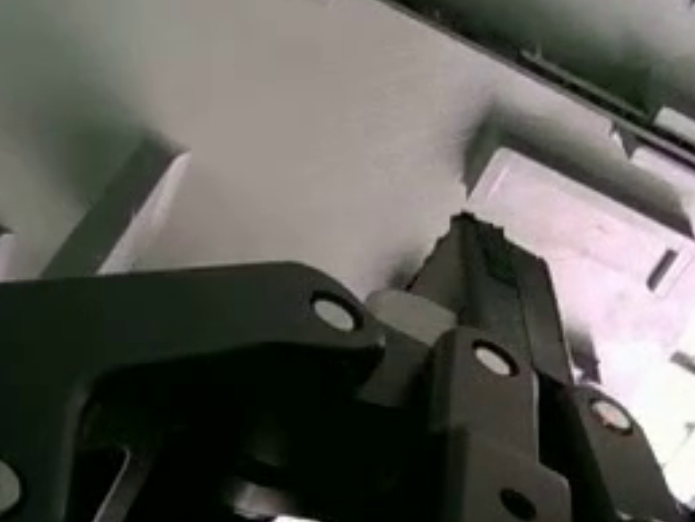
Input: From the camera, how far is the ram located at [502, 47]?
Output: 25.6 cm
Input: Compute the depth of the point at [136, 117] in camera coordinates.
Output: 27.6 cm
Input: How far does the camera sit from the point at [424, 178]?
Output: 27.5 cm
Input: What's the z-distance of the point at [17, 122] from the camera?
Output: 28.0 cm
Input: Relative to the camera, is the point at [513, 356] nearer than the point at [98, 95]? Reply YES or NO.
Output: YES
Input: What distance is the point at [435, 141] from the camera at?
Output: 27.0 cm
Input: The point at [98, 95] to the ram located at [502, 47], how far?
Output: 10.1 cm
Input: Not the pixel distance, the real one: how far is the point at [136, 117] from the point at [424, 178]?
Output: 7.4 cm
